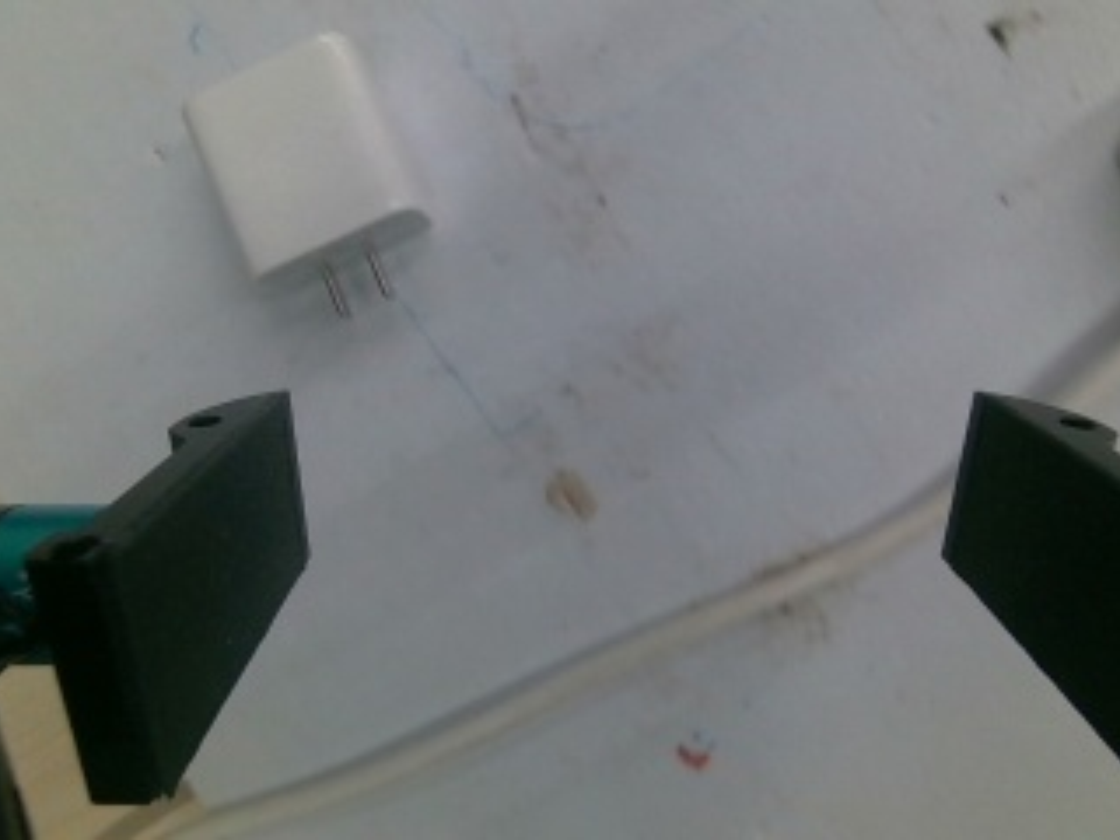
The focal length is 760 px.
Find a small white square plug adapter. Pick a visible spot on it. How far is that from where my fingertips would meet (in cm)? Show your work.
Where the fingertips would meet: pixel (621, 470), depth: about 11.4 cm
Small white square plug adapter: pixel (306, 155), depth: about 18.5 cm
Forward = object depth - fingertip depth = 18.5 - 11.4 = 7.1 cm
Right of the fingertips: about -7.1 cm
Down from the fingertips: about -7.2 cm
Total distance = sqrt(forward^2 + right^2 + down^2) = sqrt(7.1^2 + (-7.1)^2 + (-7.2)^2) = 12.4 cm
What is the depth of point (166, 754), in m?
0.07
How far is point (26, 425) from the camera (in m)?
0.22
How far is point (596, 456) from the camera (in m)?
0.21
